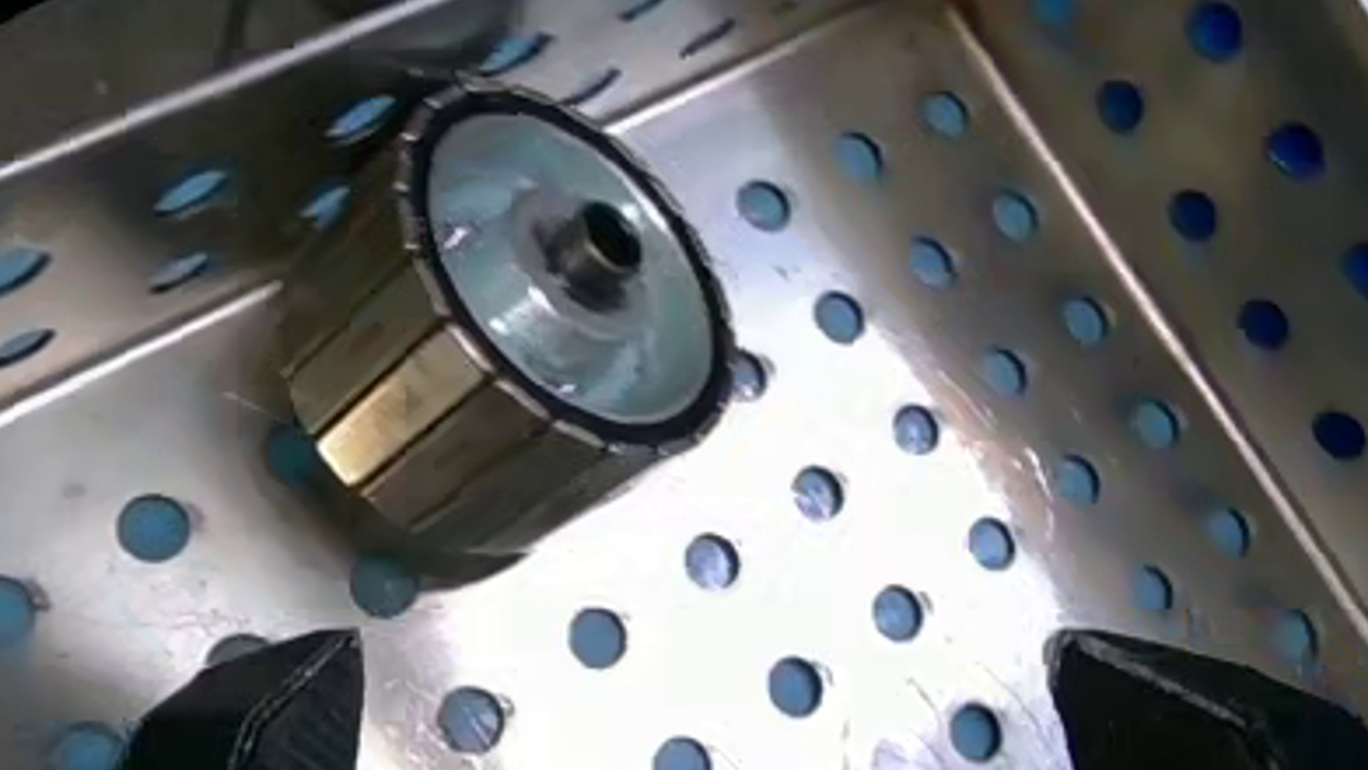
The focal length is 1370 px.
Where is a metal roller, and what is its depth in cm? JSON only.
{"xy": [523, 411], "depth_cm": 11.7}
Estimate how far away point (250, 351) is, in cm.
13.8
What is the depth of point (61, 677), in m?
0.123
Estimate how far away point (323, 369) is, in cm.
12.5
